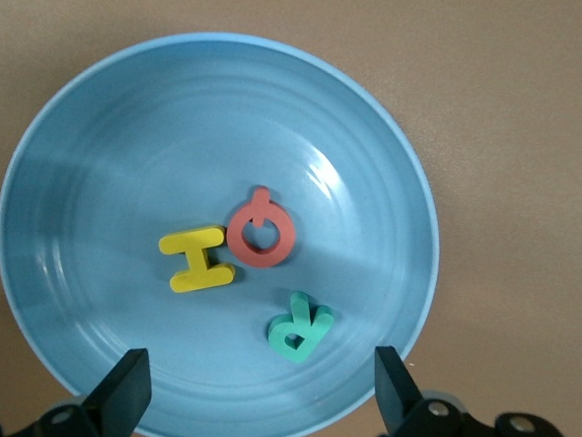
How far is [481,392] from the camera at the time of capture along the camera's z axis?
22.3 centimetres

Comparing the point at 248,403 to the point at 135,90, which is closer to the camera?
the point at 135,90

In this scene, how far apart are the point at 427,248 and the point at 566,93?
10.4 centimetres

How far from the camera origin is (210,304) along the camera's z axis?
0.654 feet

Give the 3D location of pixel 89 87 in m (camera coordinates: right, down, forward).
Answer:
(-0.082, -0.054, 0.153)

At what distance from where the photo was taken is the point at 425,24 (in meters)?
0.174

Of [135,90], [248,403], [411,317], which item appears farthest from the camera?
[248,403]

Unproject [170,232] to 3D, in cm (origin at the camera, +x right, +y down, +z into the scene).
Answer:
(-6.0, 0.7, 18.9)

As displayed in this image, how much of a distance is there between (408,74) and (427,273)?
94 millimetres

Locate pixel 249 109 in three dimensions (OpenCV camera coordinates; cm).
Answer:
(-1.9, -5.0, 17.4)

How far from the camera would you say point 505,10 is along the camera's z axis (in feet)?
0.570

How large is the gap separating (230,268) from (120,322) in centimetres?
6.6

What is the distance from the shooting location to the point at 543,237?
0.201 metres

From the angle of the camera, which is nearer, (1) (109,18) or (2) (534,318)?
(1) (109,18)

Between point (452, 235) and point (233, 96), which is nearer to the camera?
point (233, 96)

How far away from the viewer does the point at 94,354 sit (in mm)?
194

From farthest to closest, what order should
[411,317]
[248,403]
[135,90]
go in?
[248,403], [411,317], [135,90]

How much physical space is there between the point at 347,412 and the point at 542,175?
15.5cm

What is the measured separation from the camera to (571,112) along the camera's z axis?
0.611 ft

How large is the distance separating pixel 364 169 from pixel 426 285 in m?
0.061

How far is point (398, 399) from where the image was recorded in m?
0.117

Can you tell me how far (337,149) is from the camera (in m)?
0.179

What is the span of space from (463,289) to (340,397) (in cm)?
8.7
